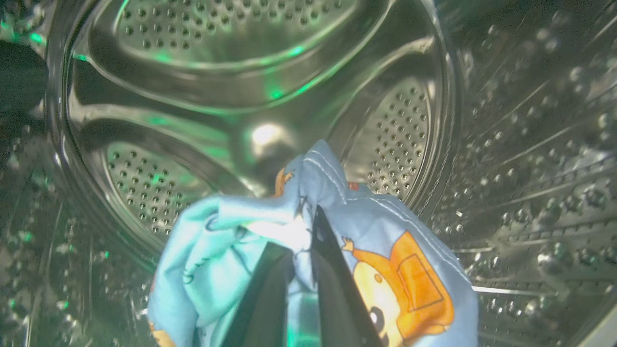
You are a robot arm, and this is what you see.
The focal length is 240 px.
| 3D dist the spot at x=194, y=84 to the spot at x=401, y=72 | 26.2 cm |
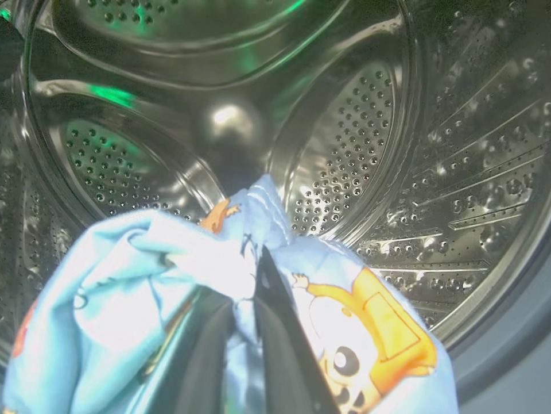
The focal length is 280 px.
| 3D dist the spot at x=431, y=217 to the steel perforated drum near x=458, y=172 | 5.9 cm |
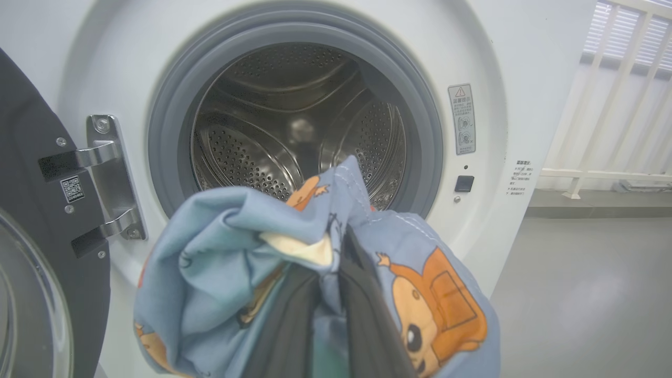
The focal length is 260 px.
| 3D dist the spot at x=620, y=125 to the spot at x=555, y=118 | 165.0 cm |
